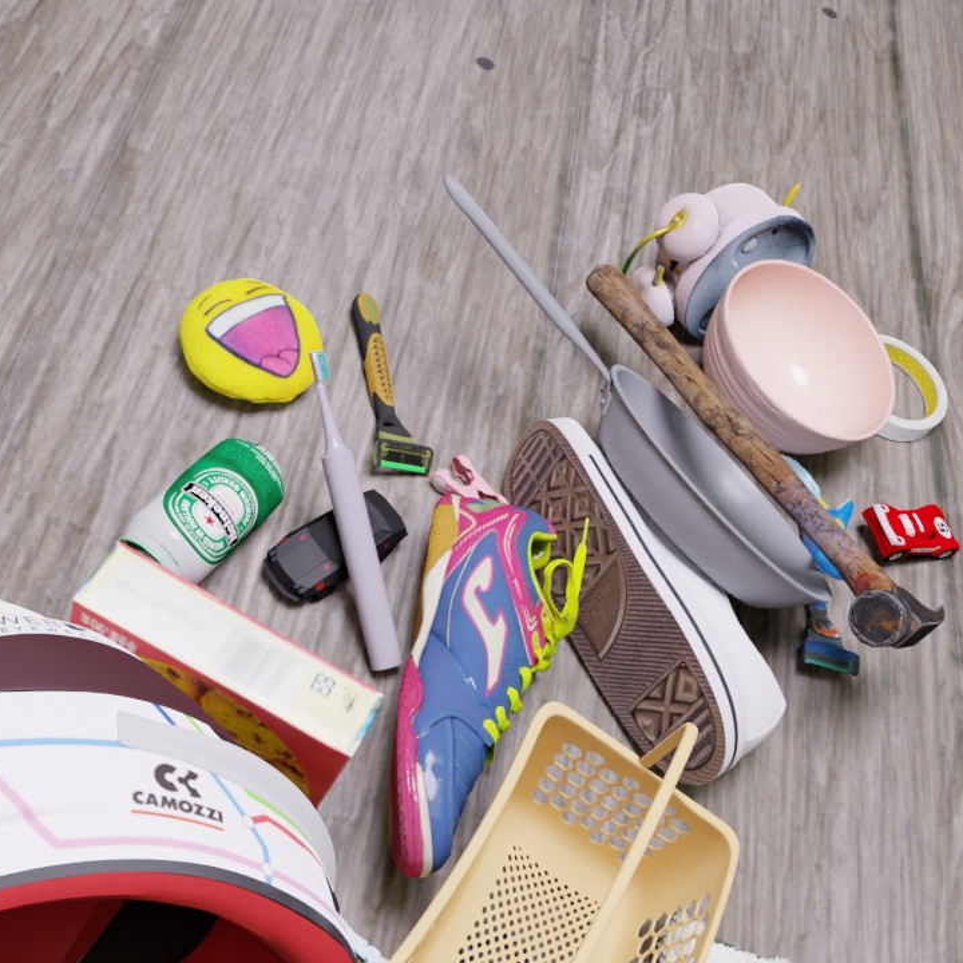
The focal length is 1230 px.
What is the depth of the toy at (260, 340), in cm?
79.5
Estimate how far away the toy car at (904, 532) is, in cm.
89.4
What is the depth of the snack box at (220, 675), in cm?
60.1
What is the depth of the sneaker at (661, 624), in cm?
77.0
